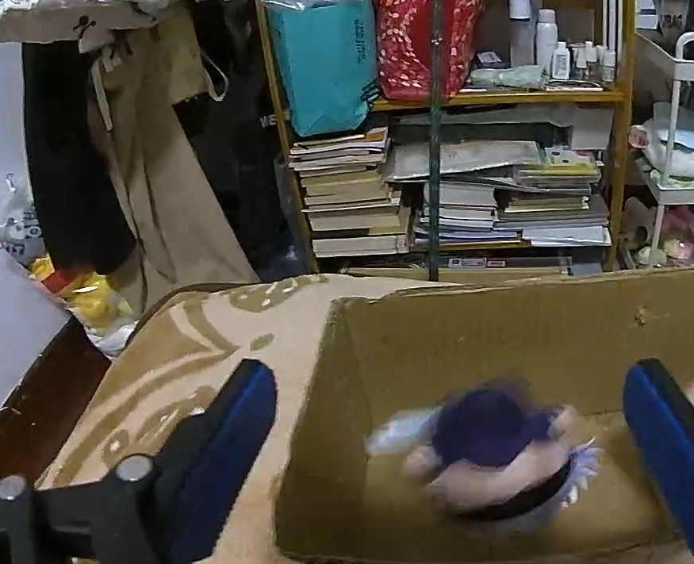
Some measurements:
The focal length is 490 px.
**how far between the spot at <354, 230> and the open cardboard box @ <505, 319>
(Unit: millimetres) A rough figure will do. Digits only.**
796

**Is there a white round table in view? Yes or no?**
No

